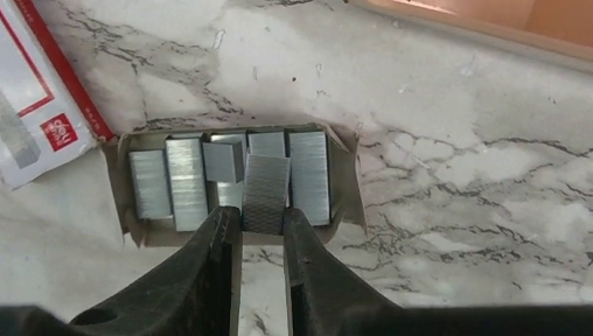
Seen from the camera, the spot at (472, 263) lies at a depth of 194 mm.
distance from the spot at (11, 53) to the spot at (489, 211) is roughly 171 mm
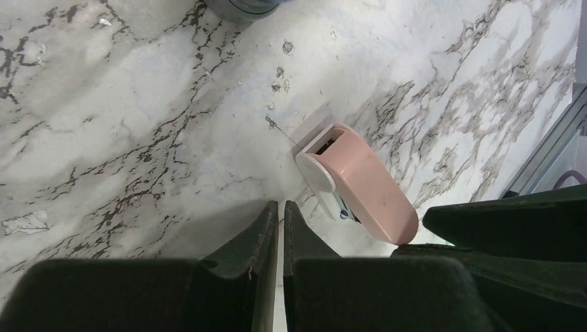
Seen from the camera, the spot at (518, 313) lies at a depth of 102 mm.
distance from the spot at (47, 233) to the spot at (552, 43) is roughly 447 mm
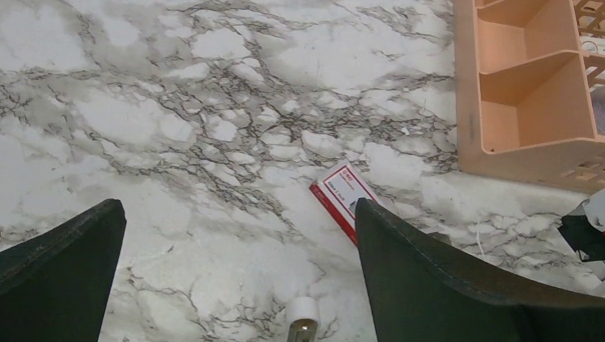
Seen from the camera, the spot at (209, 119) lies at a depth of 397 mm.
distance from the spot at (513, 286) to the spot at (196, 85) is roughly 372 mm
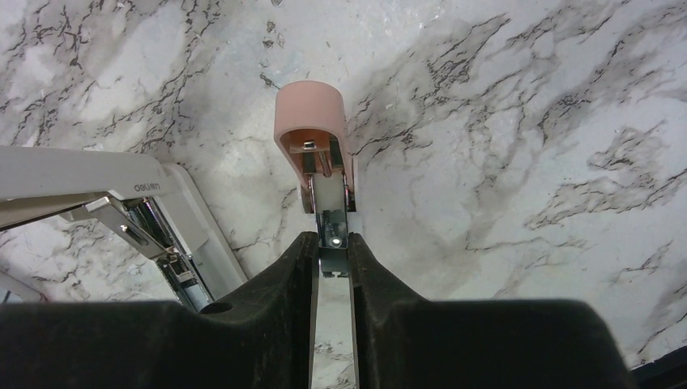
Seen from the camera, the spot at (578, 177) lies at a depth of 171 mm.
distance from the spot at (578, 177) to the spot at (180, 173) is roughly 196 mm
